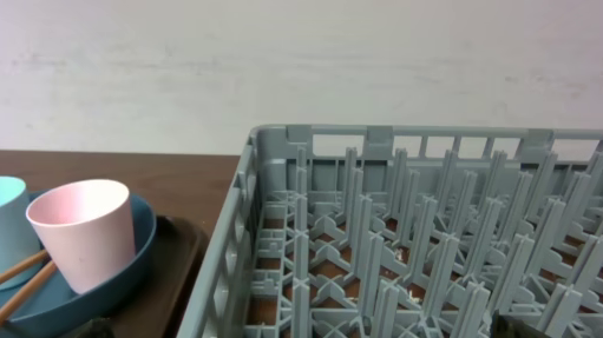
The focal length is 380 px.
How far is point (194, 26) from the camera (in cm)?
52.2
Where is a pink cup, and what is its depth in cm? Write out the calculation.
Position in the image: (86, 225)
Opposite edges: (48, 253), (130, 204)
Apparent span = √((130 − 48)² + (253 − 204)²) = 96 px
Real span ≈ 7.1 cm
Distance = focal length × real span ÷ apparent span = 380 × 7.1 ÷ 96 = 28.1 cm
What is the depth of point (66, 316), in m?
0.270
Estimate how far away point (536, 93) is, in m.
0.540
